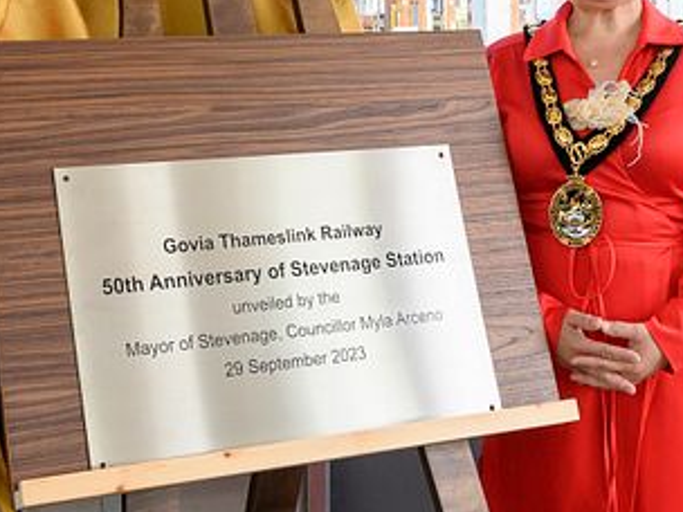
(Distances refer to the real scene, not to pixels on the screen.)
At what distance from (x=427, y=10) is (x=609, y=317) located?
1.05m

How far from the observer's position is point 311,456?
1.62 meters

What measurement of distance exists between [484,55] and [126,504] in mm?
777

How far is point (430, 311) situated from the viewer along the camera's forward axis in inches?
67.9

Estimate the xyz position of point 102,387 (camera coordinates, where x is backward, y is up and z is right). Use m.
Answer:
(-1.54, -0.14, -0.27)

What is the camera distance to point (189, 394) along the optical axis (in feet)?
5.20

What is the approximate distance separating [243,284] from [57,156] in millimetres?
263

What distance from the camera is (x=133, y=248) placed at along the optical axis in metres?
1.59

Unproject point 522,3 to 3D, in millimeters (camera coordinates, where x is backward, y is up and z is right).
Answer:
(-2904, 536, 384)

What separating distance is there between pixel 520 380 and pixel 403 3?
4.09 feet

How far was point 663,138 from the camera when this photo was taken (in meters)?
1.98

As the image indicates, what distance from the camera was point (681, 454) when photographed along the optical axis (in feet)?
6.60

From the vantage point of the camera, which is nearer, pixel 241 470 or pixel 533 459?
pixel 241 470

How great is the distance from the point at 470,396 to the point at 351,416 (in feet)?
0.54

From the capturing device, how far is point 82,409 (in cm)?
153

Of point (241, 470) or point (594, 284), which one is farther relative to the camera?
point (594, 284)

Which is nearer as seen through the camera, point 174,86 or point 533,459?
point 174,86

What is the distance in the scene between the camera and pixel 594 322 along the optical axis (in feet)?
6.32

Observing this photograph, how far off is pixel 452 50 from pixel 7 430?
0.77m

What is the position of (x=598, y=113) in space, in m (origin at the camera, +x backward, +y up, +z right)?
(-1.98, 0.21, 0.37)

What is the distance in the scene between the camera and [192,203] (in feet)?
5.32
